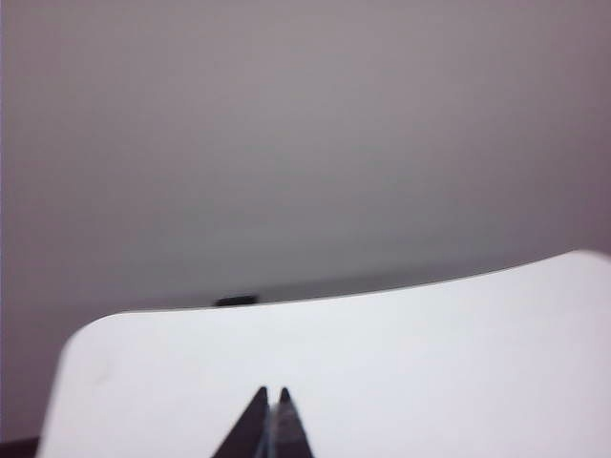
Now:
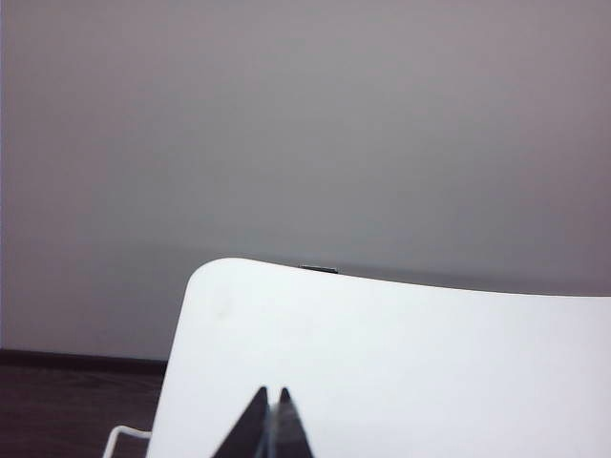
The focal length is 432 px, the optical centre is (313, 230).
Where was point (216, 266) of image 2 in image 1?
[96, 327]
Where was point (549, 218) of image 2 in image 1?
[441, 210]
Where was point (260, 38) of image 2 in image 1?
[121, 84]
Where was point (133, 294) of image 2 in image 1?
[43, 366]
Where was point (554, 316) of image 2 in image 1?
[438, 306]
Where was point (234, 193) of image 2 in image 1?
[130, 241]
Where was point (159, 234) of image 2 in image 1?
[58, 297]
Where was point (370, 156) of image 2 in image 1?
[262, 181]
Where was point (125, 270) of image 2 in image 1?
[29, 342]
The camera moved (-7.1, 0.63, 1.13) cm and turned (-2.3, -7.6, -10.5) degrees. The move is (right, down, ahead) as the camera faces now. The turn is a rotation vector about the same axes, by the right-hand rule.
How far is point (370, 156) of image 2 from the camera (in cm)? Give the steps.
In image 1: (262, 181)
Lens distortion: small
Without the rotation = (262, 181) rotated by (2.3, 7.6, 10.5) degrees = (330, 160)
Shift in x = 330 - 370 = -40 px
Pixels from centre = 330 - 313 = 17 px
Depth = (focal length · move right - pixels from centre · move ahead) / shift = (432 · (-7.1) - 17 · 1.13) / (-40) = (-3067.2 - 19.21) / (-40) = -3086.41 / (-40) = 77.2 cm
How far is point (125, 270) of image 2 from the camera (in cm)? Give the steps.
In image 1: (29, 342)
Lens distortion: small
Without the rotation = (29, 342) rotated by (2.3, 7.6, 10.5) degrees = (94, 272)
Shift in x = 94 - 125 = -31 px
Pixels from centre = 94 - 313 = -219 px
Depth = (focal length · move right - pixels from centre · move ahead) / shift = (432 · (-7.1) - (-219) · 1.13) / (-31) = (-3067.2 - (-247.47)) / (-31) = -2819.73 / (-31) = 91.0 cm
